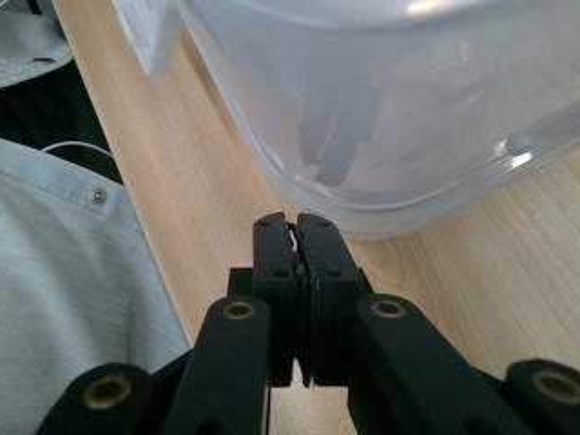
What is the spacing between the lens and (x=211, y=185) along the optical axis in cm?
23.0

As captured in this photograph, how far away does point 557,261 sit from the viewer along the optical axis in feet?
0.634

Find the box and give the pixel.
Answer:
[419,116]

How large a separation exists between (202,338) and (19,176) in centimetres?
23.1

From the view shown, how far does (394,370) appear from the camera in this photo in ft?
0.186

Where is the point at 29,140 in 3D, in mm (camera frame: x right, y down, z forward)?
(-173, -51, 247)

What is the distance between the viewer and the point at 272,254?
89mm

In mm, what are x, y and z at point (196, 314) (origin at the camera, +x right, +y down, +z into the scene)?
(-53, 55, 220)

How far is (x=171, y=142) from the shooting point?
240 mm

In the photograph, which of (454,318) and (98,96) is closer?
(454,318)

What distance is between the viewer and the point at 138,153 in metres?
0.243

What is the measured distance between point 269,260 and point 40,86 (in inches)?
11.04

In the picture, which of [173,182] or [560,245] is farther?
[173,182]

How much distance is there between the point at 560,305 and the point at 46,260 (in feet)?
0.887

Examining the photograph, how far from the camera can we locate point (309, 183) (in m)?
0.217

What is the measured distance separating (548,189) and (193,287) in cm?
18.9

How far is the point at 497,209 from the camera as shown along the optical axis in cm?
20.1

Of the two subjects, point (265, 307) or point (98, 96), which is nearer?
point (265, 307)
